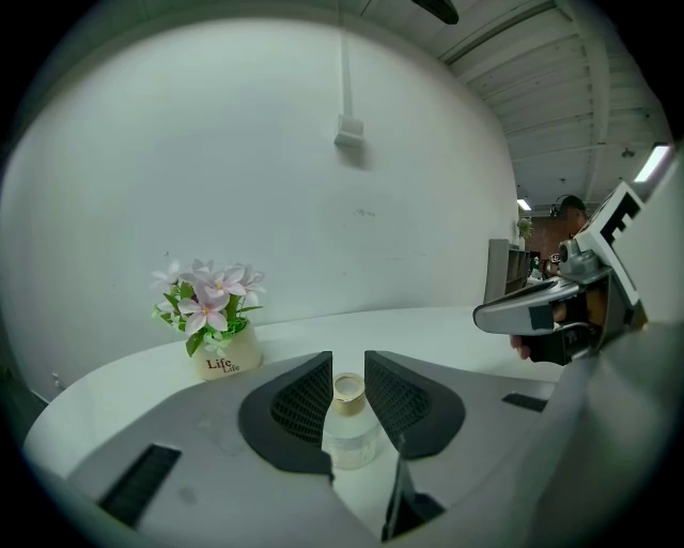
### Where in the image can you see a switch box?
(350,132)

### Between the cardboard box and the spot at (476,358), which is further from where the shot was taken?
cardboard box not visible

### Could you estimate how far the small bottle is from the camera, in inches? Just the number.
5.5

